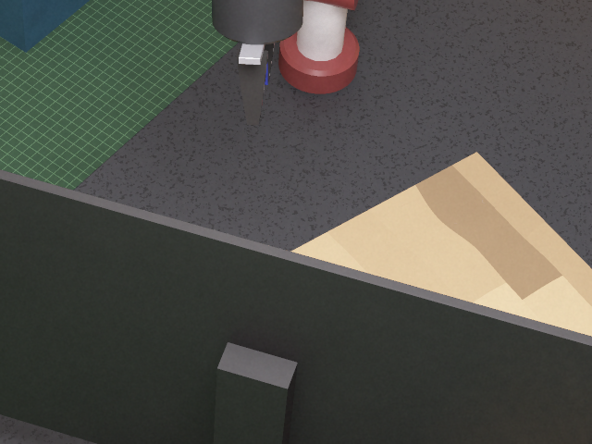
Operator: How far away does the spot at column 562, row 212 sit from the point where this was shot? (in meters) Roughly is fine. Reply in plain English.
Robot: Around 1.9 m.
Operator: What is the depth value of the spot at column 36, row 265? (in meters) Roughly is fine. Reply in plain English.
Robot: 1.4 m or so.
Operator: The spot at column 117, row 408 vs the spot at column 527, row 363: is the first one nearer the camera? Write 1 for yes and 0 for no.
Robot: 0
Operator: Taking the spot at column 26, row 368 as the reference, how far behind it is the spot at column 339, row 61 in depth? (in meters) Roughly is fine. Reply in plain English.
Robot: Roughly 0.4 m farther from the camera.
